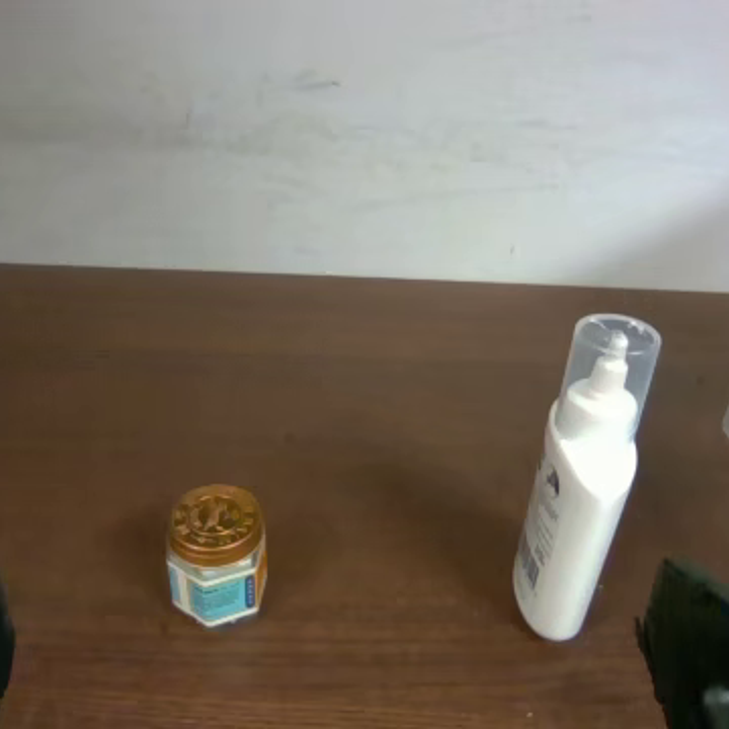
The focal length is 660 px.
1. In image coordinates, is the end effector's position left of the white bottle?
yes
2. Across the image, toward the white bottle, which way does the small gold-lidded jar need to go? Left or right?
right
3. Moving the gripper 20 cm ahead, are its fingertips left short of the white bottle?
no
